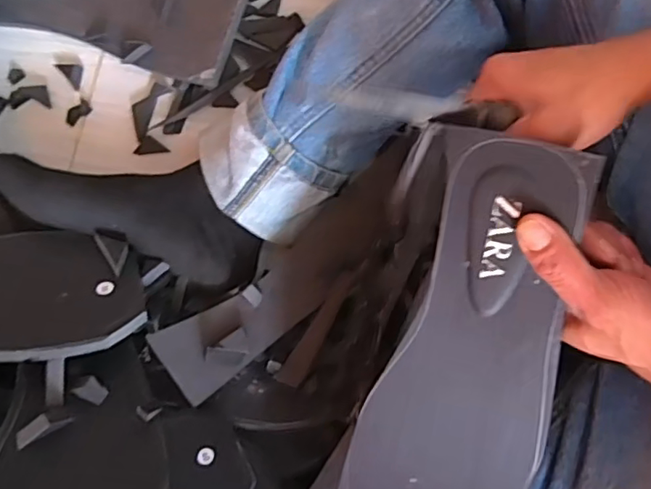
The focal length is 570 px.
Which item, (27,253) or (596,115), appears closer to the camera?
(596,115)

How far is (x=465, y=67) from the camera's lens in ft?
1.362

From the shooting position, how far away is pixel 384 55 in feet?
1.341

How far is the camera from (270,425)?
44.3 cm

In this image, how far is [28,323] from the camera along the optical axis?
413 mm

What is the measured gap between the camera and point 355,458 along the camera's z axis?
344mm

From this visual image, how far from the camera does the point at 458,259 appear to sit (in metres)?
0.306

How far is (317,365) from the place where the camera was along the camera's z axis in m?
0.452

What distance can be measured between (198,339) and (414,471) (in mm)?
185

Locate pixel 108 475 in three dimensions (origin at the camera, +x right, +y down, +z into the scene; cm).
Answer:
(-13.5, 14.4, 39.0)

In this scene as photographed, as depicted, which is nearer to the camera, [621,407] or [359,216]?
[621,407]

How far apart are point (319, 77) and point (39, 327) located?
0.262 metres

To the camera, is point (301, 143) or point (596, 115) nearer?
point (596, 115)

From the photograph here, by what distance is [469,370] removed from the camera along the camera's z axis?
1.045 feet

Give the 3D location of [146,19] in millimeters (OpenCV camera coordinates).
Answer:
(-162, -206, 517)

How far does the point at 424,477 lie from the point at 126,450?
19.7 centimetres

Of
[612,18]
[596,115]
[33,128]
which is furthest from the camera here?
[33,128]

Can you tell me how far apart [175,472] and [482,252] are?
254 mm

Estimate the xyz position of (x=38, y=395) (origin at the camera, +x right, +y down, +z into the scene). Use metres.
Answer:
(-0.187, 0.097, 0.406)

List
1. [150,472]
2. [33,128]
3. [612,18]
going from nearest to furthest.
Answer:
[612,18], [150,472], [33,128]

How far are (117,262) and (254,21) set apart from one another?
25.0 cm

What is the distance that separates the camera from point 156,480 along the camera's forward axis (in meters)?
0.395

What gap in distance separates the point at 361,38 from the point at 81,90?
278 millimetres
